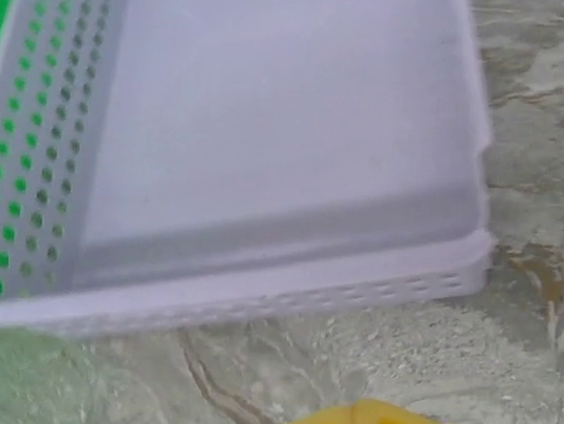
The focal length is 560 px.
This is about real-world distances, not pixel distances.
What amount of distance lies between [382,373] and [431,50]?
0.614 ft

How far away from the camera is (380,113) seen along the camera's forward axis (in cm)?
31.6

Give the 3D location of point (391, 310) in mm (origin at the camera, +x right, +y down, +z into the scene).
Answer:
(54, 48, 267)

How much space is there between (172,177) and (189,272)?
6.7 centimetres

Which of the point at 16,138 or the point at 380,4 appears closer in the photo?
the point at 16,138

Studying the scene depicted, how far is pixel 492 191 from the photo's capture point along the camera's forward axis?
273 millimetres

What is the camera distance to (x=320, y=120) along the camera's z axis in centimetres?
32.9

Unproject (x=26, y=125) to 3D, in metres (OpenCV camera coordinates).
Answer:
(-0.142, -0.048, 0.330)

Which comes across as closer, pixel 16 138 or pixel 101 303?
pixel 101 303

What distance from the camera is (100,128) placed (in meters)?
0.39

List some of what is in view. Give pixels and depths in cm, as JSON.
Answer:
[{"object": "lilac basket", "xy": [289, 64], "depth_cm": 35.7}]

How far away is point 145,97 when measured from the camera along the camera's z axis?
390 mm

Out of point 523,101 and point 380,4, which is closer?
point 523,101

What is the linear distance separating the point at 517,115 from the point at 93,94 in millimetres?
271

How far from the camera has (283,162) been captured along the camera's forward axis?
0.33 meters

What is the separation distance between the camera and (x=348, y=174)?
12.05 inches

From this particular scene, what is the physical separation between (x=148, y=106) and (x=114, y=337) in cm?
15.6

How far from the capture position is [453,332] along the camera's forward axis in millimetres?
251
